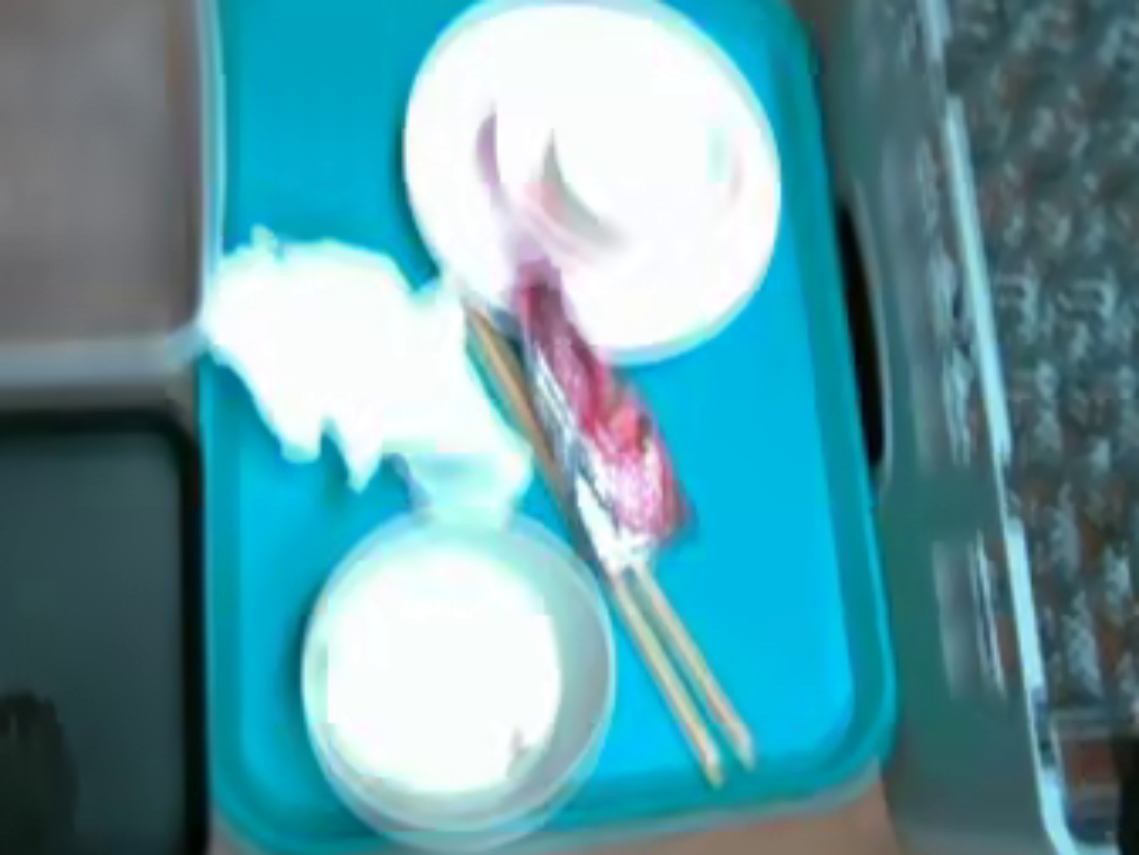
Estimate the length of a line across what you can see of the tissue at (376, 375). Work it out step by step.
True size ≈ 14.5 cm
Edge pixels: (207, 300), (522, 440)
Size in pixels = √((522 - 207)² + (440 - 300)²) = 345 px
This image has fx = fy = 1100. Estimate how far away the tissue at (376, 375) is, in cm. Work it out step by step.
Distance from the camera = focal length · true size / size in pixels = 1100 · 14.5 / 345 = 46.2 cm
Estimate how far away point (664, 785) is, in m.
0.47
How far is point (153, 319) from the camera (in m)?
0.46
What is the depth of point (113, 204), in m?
0.47
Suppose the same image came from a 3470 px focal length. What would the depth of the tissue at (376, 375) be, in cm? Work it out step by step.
Distance from the camera = focal length · true size / size in pixels = 3470 · 14.5 / 345 = 145.8 cm
